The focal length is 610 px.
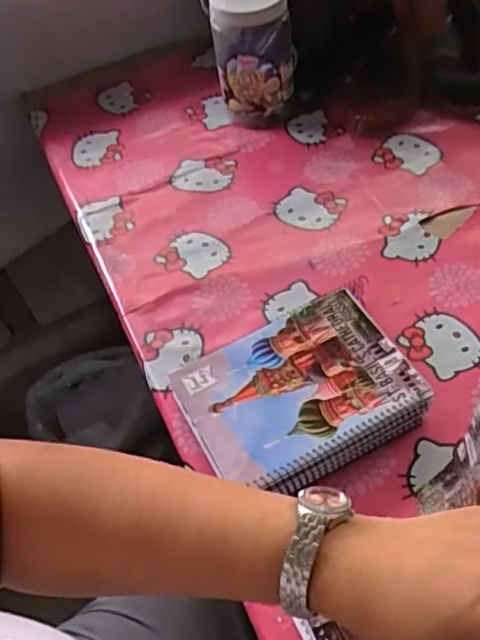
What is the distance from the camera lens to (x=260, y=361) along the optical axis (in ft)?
1.89

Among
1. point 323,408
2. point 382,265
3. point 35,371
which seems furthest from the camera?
point 35,371

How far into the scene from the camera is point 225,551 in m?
0.29

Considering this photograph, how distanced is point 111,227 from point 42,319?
488 millimetres

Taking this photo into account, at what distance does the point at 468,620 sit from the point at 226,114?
2.592 ft

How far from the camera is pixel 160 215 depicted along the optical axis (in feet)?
2.65

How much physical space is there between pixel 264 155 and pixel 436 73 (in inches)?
10.31

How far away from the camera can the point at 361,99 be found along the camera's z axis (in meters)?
0.86

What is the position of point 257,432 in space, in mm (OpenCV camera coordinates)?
(17, 101, 528)

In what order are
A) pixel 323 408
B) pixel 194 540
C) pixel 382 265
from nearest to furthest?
pixel 194 540 < pixel 323 408 < pixel 382 265

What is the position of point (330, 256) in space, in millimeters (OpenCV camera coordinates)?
(109, -73, 720)

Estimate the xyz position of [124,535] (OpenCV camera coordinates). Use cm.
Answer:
(-5.9, 11.2, 31.0)

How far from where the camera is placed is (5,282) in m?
1.12

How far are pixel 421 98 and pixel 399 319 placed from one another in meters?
0.37

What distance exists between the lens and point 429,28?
2.834 ft

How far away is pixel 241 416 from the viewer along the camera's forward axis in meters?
0.54

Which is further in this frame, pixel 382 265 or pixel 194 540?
pixel 382 265

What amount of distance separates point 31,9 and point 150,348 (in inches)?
21.66

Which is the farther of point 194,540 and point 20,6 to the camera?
point 20,6

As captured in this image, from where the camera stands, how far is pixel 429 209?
0.74 meters

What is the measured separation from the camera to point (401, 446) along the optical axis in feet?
1.78

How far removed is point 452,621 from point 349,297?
0.40 metres
